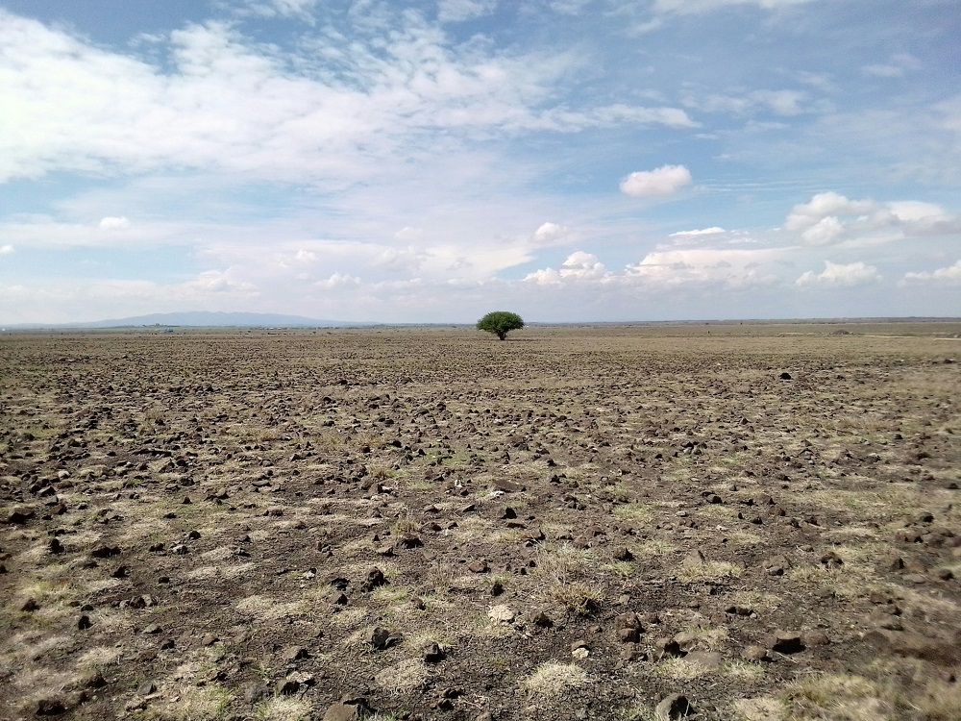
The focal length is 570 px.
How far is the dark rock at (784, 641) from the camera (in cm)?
500.8
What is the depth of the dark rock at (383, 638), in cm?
525.4
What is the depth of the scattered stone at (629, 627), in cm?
539.5
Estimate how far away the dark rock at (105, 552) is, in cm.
731.6
